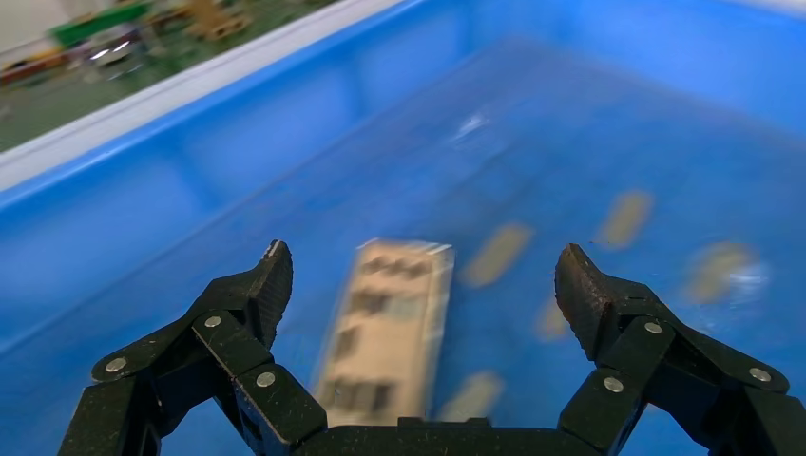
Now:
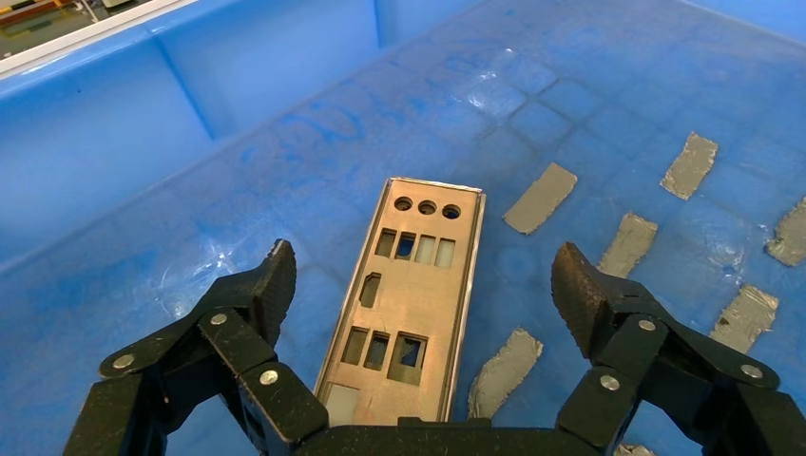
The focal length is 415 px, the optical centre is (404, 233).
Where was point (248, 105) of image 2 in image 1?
[234, 182]
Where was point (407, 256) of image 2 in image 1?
[377, 313]
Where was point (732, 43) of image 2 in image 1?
[655, 107]
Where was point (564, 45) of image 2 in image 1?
[513, 113]
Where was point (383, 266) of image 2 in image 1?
[356, 323]
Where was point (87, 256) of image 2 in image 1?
[88, 326]
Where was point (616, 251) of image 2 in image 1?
hidden
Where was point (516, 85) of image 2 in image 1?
[472, 152]
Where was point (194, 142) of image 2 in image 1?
[186, 217]
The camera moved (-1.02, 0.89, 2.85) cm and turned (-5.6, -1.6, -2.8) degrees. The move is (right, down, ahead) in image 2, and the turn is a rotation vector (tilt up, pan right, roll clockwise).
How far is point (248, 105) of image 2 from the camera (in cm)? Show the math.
Same point in image 1: (234, 182)
Lens distortion: small
Without the rotation = (234, 182) rotated by (5.6, 1.6, 2.8) degrees = (248, 133)
Disparity in y = 133 - 105 = 28 px
Pixels from centre = 133 - 233 = -100 px
Depth = (focal length × move down - pixels from centre × move ahead) / disparity = (415 × 0.89 - (-100) × 2.85) / 28 = (369.35 - (-285)) / 28 = 654.35 / 28 = 23.4 cm
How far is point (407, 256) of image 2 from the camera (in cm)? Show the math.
Same point in image 1: (377, 313)
Lens distortion: small
Without the rotation = (377, 313) rotated by (5.6, 1.6, 2.8) degrees = (386, 270)
Disparity in x = 386 - 407 = -21 px
Pixels from centre = 386 - 404 = -18 px
Depth = (focal length × move right - pixels from centre × move ahead) / disparity = (415 × (-1.02) - (-18) × 2.85) / (-21) = (-423.3 - (-51.3)) / (-21) = -372 / (-21) = 17.7 cm
